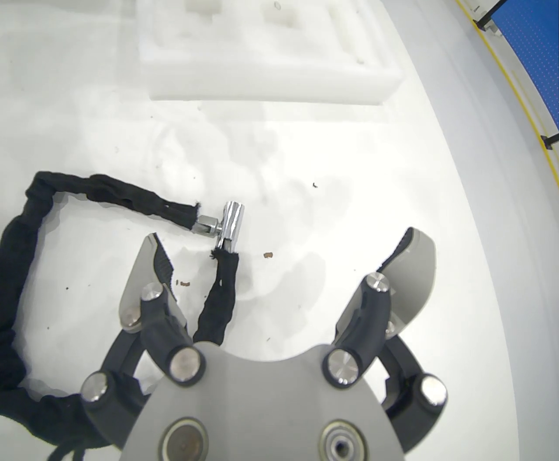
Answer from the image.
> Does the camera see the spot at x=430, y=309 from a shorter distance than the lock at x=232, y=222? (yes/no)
No.
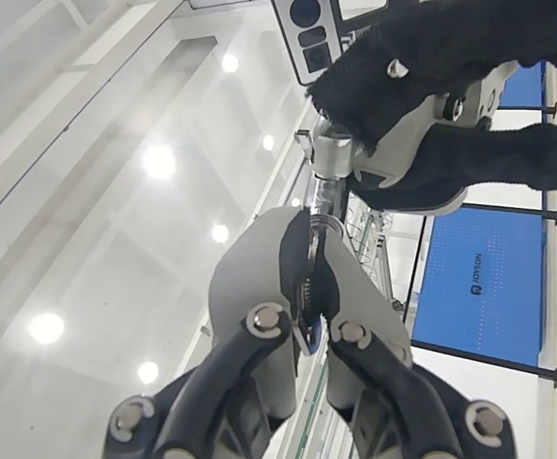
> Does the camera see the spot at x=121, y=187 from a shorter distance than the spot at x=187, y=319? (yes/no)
Yes.
